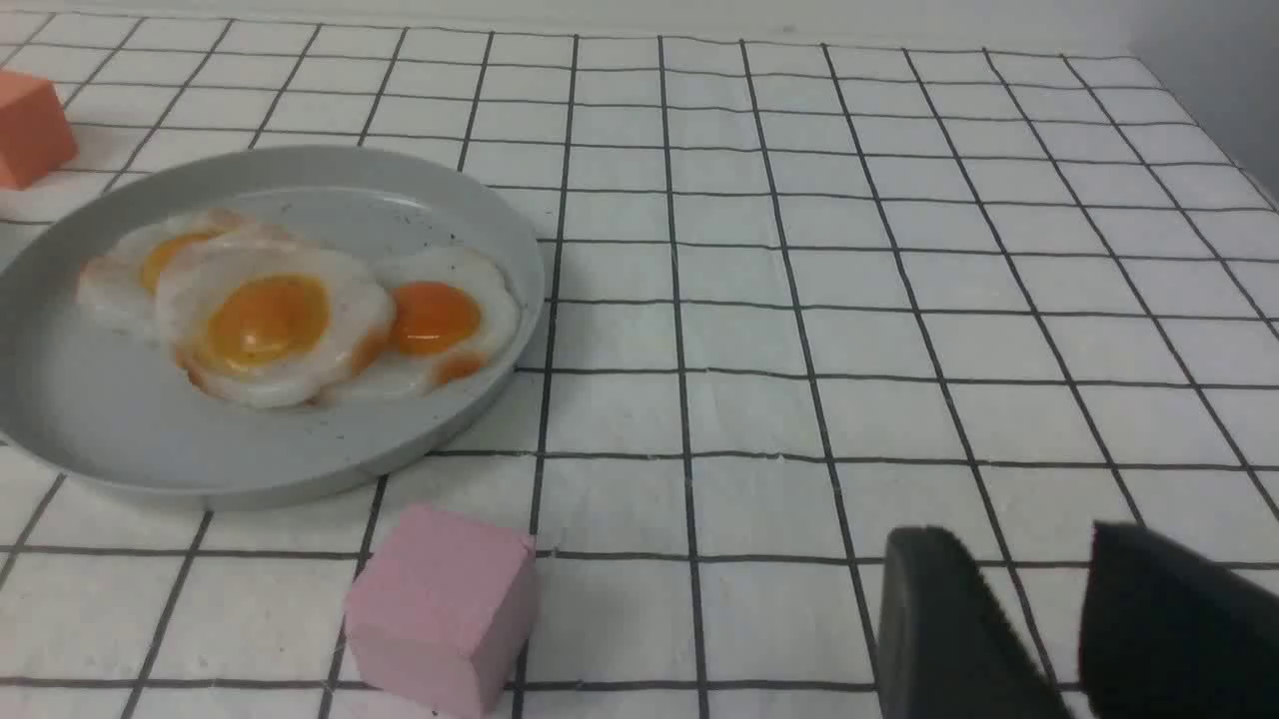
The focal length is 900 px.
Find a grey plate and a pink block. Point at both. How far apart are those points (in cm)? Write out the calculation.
Grey plate: pixel (104, 412), depth ≈ 29.3 cm
Pink block: pixel (442, 600), depth ≈ 21.5 cm
Gap in the image plane ≈ 13.4 cm
Depth gap = 29.3 − 21.5 = 7.8 cm
Straight-line distance = √(gap in the image plane² + depth gap²) = √(13.4² + 7.8²) = 15.5 cm
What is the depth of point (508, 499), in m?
0.279
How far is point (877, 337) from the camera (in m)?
0.342
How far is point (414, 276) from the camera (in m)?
0.343
